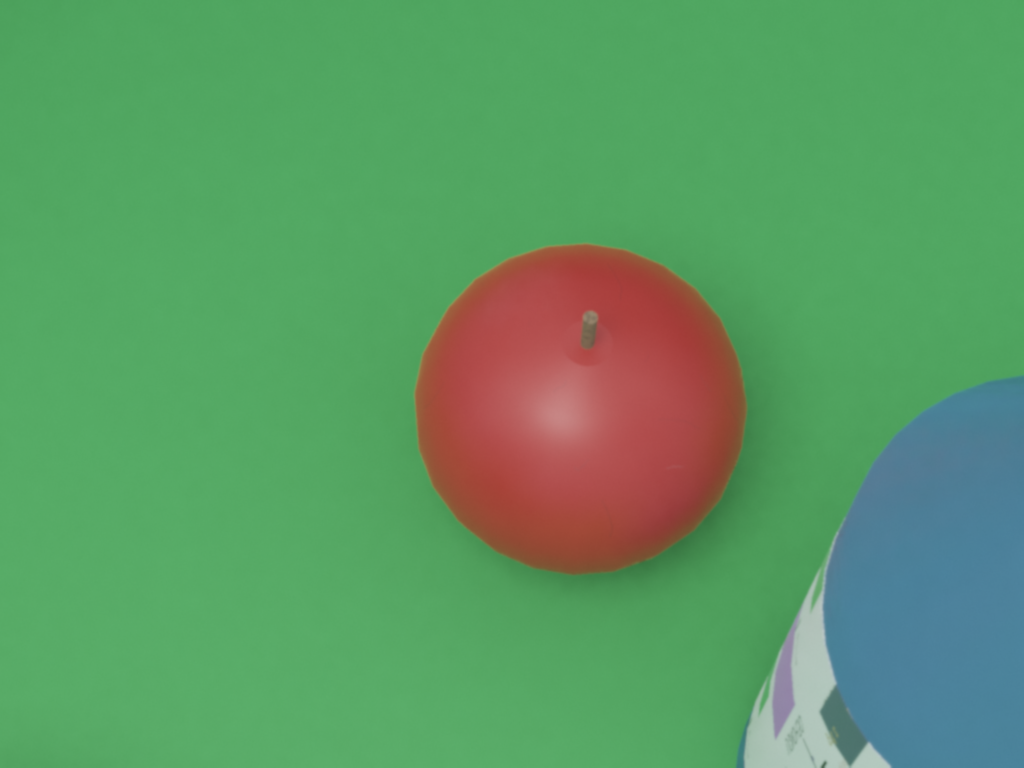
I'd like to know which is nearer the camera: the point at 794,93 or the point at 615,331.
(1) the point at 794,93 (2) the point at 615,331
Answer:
2
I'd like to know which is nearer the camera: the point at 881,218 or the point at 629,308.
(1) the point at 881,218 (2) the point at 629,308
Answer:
2
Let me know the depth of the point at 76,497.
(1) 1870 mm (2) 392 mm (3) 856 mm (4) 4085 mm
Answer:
2
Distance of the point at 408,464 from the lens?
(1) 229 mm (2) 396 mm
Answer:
2
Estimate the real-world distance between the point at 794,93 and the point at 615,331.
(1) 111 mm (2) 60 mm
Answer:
1
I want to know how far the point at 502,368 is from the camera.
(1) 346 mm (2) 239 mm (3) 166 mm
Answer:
1
